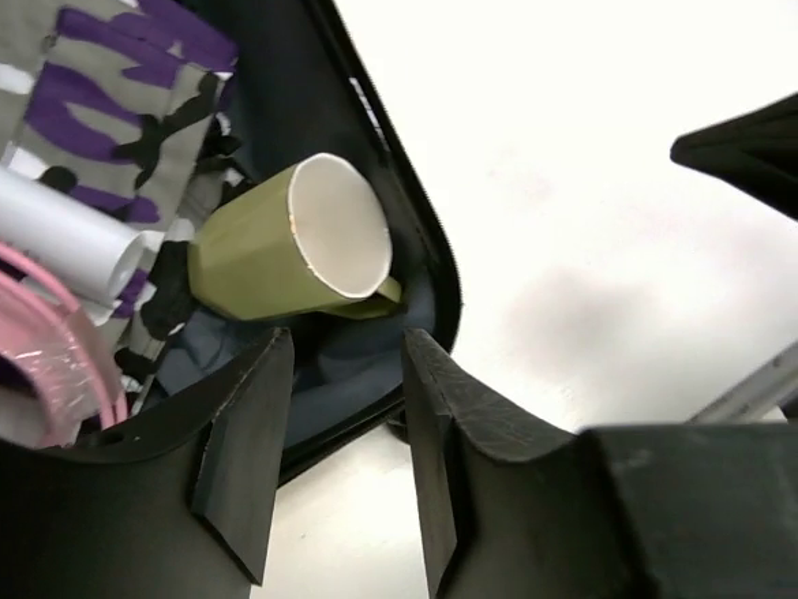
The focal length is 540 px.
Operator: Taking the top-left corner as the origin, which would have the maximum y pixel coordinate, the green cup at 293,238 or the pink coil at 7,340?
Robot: the pink coil
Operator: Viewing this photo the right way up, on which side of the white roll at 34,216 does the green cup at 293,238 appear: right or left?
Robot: right
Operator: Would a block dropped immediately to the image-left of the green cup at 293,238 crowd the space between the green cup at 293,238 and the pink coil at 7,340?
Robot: yes
